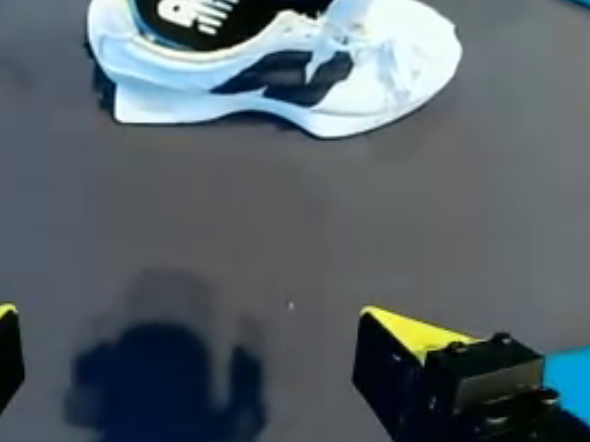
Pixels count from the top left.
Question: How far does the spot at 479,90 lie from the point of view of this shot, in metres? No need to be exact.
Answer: It's 0.41 metres away.

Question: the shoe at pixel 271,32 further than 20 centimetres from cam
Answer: Yes.

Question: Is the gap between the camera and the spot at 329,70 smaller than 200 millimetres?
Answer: No.

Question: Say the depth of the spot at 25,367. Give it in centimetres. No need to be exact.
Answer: 28 centimetres, roughly.

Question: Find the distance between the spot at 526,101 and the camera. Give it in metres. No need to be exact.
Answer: Its depth is about 0.43 metres.

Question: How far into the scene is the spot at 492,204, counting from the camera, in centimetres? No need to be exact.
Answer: It's 39 centimetres away.

